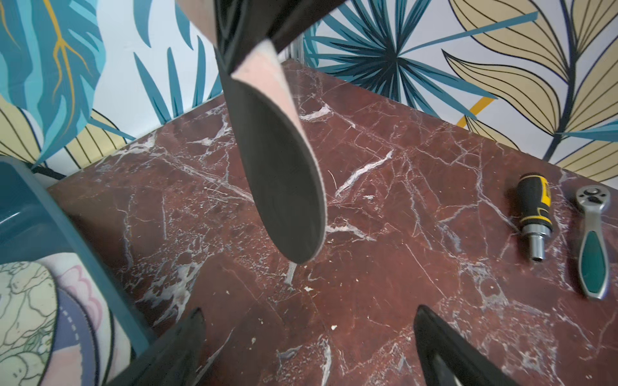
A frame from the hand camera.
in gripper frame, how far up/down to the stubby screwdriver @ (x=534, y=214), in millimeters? Move 46 mm down.
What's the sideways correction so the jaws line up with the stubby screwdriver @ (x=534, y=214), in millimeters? From here, 260 mm right.
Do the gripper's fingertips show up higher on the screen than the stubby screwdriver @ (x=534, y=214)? No.
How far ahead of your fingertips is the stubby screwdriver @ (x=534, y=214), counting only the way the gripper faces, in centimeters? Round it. The stubby screwdriver @ (x=534, y=214): 15 cm.
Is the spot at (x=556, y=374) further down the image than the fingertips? Yes.
